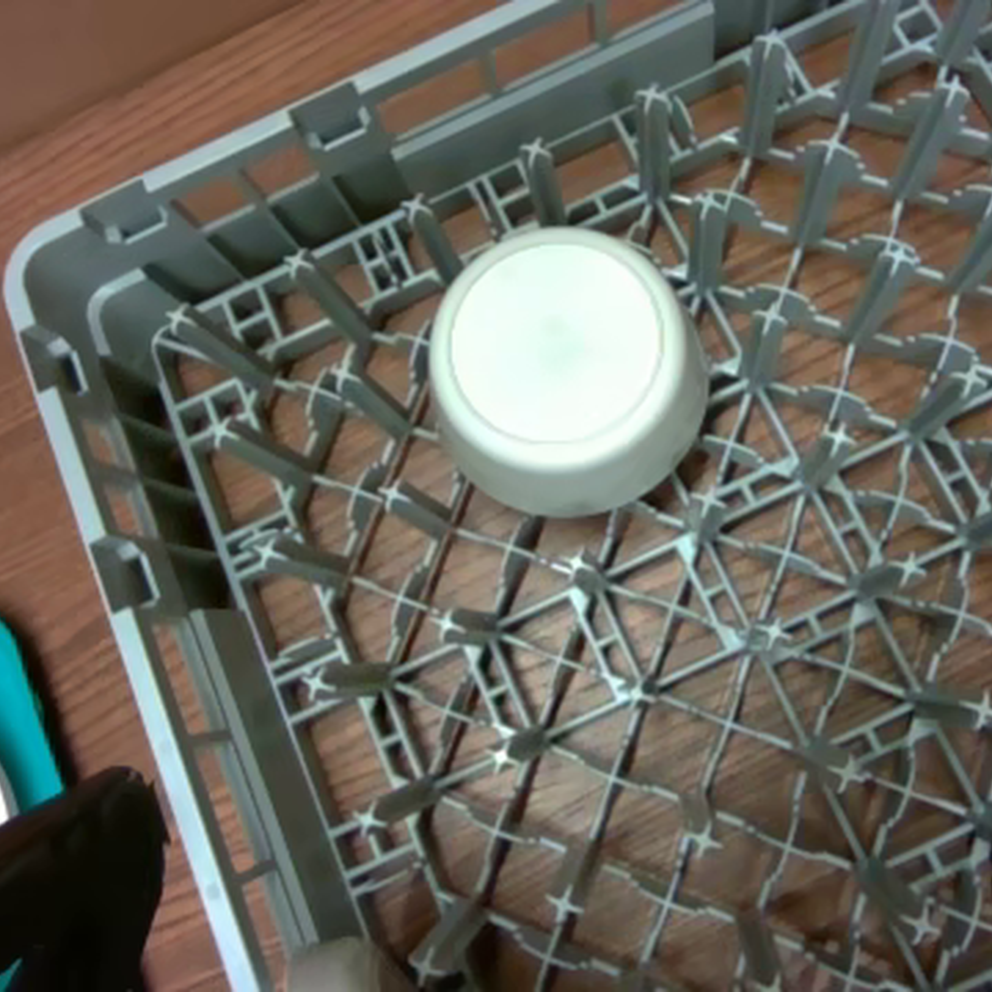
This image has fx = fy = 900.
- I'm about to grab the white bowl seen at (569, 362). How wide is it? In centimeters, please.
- 10.0 cm
